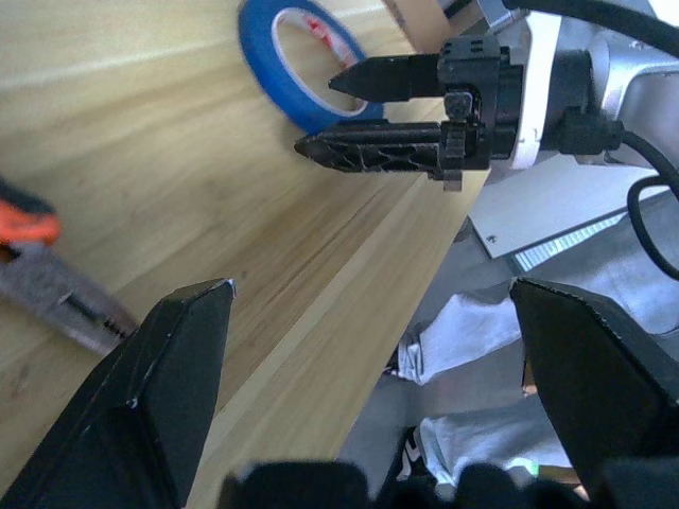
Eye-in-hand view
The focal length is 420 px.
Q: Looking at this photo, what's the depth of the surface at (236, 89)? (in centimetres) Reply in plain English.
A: The surface at (236, 89) lies at roughly 22.2 centimetres from the camera.
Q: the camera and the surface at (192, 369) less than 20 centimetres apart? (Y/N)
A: Y.
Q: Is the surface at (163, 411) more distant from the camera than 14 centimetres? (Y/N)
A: N.
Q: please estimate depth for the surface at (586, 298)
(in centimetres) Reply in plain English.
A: Along the camera's viewing axis, the surface at (586, 298) is 7.9 centimetres out.
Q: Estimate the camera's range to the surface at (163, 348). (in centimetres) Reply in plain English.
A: Along the camera's viewing axis, the surface at (163, 348) is 6.7 centimetres out.
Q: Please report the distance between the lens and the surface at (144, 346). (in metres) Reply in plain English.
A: The surface at (144, 346) appears at a camera distance of 0.067 metres.
